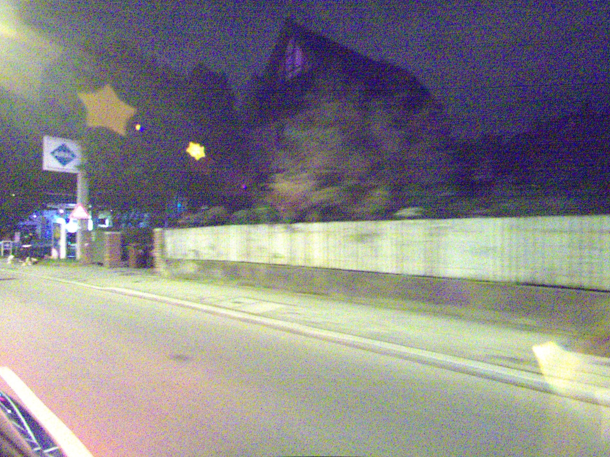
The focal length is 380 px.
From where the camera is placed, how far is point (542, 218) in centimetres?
525

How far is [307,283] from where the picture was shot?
27.0 feet

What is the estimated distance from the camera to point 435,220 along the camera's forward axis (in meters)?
6.66

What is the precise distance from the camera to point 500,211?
660 centimetres

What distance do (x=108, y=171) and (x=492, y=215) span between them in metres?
17.1

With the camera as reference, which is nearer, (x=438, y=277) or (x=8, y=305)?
(x=438, y=277)

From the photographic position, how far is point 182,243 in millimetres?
12088

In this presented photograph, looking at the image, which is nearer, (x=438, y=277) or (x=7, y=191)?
(x=438, y=277)

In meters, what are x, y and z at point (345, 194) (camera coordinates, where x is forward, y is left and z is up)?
(7.72, -0.83, 0.68)

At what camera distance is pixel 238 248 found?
33.2 ft

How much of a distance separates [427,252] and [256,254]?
4596 mm

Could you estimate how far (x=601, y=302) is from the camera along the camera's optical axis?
4.63 meters

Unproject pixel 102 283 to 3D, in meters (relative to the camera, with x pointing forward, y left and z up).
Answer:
(12.10, 6.25, -1.65)

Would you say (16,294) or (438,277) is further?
(16,294)

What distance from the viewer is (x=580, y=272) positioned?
4.85 meters

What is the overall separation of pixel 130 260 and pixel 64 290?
596cm

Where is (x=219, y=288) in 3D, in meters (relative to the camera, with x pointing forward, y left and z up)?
(9.69, 2.14, -1.46)

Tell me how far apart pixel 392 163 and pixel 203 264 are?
6.23 metres

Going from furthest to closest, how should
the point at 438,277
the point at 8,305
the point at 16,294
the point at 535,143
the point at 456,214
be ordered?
the point at 535,143 → the point at 16,294 → the point at 8,305 → the point at 456,214 → the point at 438,277

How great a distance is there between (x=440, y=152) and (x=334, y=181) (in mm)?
2490

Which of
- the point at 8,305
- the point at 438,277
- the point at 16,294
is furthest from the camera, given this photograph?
the point at 16,294

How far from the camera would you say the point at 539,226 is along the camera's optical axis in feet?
18.0

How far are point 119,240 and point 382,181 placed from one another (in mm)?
12933
